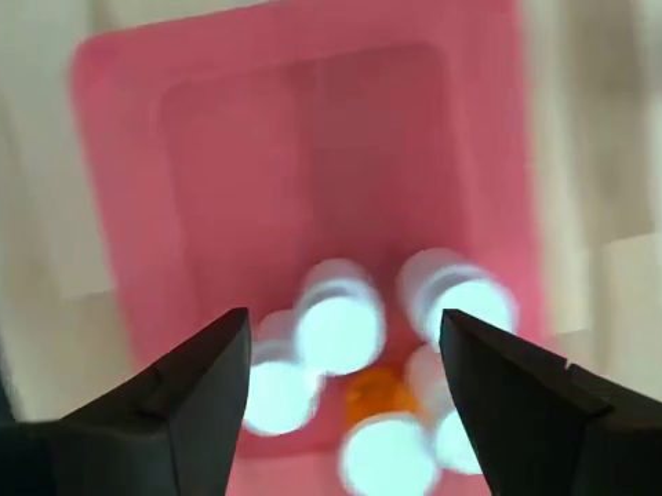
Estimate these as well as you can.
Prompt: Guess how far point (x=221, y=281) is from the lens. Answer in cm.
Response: ~26.4 centimeters

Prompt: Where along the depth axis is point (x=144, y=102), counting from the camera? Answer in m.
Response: ~0.247 meters

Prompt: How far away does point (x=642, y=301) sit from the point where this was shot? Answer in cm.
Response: ~26.6 centimeters

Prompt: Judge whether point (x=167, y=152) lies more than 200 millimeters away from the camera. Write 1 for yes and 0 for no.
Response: 1

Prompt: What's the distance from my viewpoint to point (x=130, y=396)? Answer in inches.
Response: ~2.5 inches

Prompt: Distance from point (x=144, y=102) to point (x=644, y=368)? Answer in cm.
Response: ~33.1 centimeters

